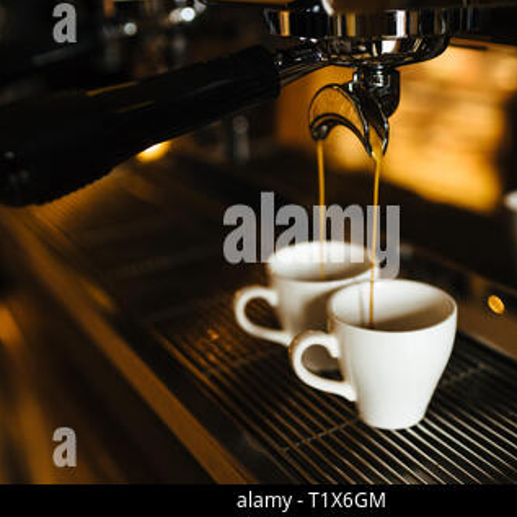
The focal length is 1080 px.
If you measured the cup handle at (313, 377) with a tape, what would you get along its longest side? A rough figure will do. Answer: 42 millimetres.
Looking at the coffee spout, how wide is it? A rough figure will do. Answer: 44 millimetres.
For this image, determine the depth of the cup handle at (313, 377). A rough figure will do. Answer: 568 millimetres.
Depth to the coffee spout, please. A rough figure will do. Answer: 523 millimetres.
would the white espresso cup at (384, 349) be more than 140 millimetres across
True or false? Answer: False.
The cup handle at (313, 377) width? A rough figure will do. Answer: 26 millimetres.
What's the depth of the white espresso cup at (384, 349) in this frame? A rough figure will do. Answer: 539 millimetres.
